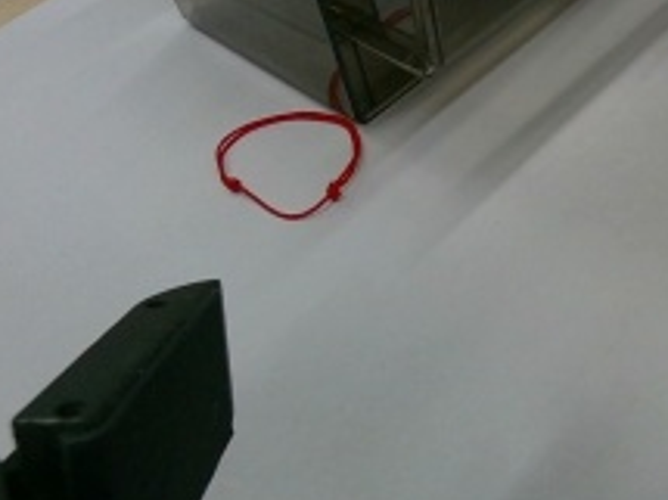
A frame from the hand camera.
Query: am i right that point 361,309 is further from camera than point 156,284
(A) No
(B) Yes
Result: A
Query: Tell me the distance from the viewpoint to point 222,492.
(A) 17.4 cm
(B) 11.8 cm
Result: A
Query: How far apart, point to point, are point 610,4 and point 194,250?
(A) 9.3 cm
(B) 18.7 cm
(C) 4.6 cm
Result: B
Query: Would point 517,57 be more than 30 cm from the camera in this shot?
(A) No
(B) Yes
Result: A
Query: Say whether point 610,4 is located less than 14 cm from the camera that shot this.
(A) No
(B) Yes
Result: A
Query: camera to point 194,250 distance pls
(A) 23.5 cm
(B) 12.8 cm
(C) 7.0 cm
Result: A
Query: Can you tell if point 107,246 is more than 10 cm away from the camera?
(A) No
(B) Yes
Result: B
